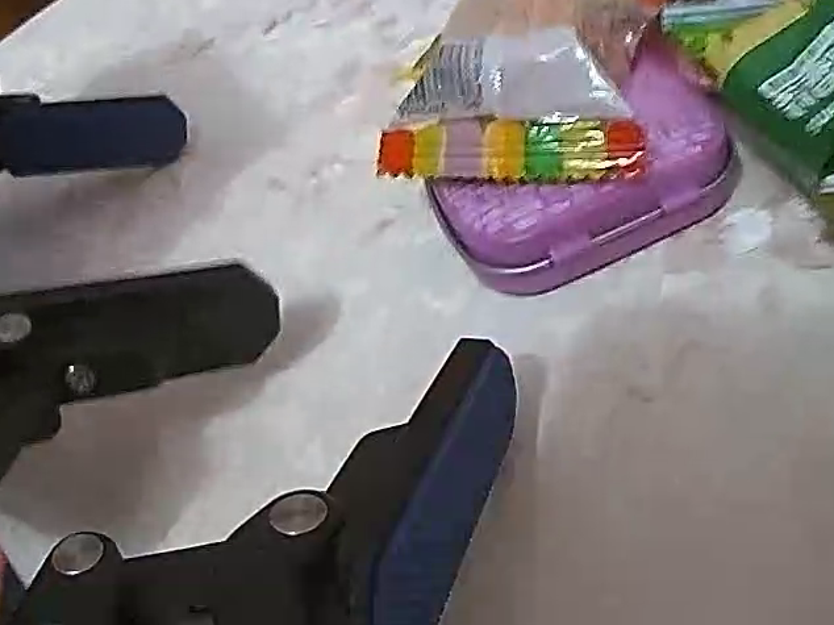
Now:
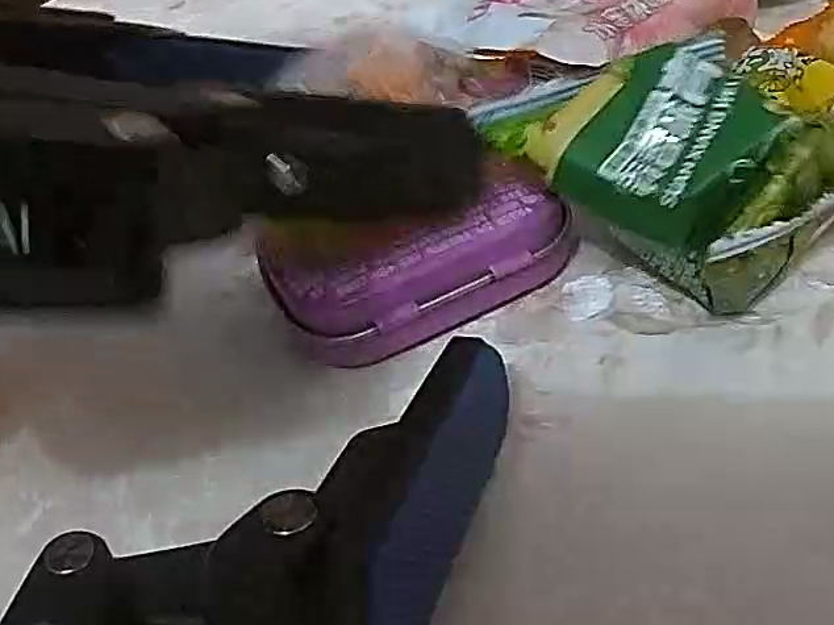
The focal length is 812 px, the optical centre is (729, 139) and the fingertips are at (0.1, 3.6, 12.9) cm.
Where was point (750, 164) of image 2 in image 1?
out of view
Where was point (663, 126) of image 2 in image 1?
[830, 59]
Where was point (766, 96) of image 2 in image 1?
out of view
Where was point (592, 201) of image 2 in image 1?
[759, 121]
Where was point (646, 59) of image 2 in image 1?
out of view
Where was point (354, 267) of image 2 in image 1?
[529, 202]
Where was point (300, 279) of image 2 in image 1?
[476, 213]
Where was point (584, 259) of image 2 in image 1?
[745, 193]
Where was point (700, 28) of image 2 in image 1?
out of view
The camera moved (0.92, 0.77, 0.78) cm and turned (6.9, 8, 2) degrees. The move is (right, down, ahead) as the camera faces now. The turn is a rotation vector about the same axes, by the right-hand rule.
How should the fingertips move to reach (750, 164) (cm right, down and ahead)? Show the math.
In image 1: out of view, so can't triangulate
Depth by eye ≈ 13.1 cm
Right of the camera = (x - centre x) * depth / focal length = (750 - 729) * 13.1 / 812 = 0.3 cm
Down from the camera = (y - centre y) * depth / focal length = (164 - 139) * 13.1 / 812 = 0.4 cm
From the fingertips = (right, down, depth) - fingertips = (0.3, 0.4, 13.1) - (0.1, 3.6, 12.9) = (0.2, -3.2, 0.2) cm
Between the fingers? no
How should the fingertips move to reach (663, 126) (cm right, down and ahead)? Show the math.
In image 1: (830, 59)
Lens distortion: small
With the camera's turn undone = (830, 59) rotated by (-6.9, -8, -2) degrees = (715, 156)
Parallax in x = 715 - 663 = 52 px
Pixels from centre = 715 - 729 = -14 px
Depth = (focal length * move right - pixels from centre * move ahead) / parallax = (812 * 0.92 - (-14) * 0.78) / 52 = (747.04 - (-10.92)) / 52 = 757.96 / 52 = 14.6 cm
Right of the camera = (x - centre x) * depth / focal length = (663 - 729) * 14.6 / 812 = -1.2 cm
Down from the camera = (y - centre y) * depth / focal length = (126 - 139) * 14.6 / 812 = -0.2 cm
From the fingertips = (right, down, depth) - fingertips = (-1.2, -0.2, 14.6) - (0.1, 3.6, 12.9) = (-1.3, -3.8, 1.7) cm
Between the fingers? no
